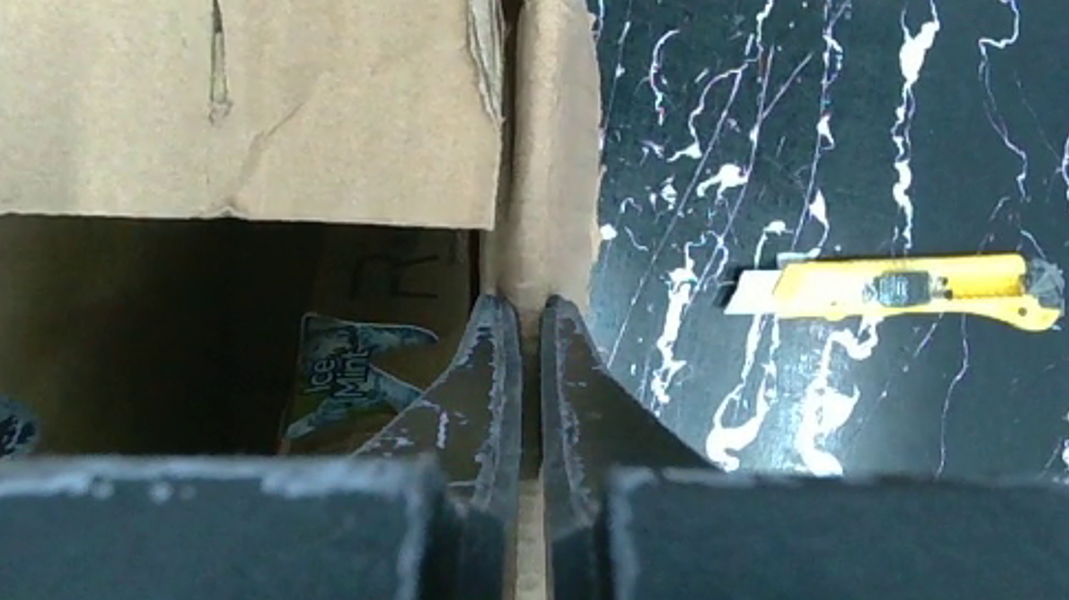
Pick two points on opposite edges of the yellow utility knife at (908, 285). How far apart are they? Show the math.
Real span ≈ 14.2 cm
Endpoints: (739, 277), (1062, 294)
Span in the image = √((1062 - 739)² + (294 - 277)²) = 323 px
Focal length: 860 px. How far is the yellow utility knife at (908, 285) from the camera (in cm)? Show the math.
Distance from the camera = focal length × real span / span in the image = 860 × 14.2 / 323 = 37.8 cm
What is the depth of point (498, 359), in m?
0.117
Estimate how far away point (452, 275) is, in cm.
25.5
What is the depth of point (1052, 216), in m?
0.378
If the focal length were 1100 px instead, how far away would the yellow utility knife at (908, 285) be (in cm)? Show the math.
Distance from the camera = focal length × real span / span in the image = 1100 × 14.2 / 323 = 48.4 cm
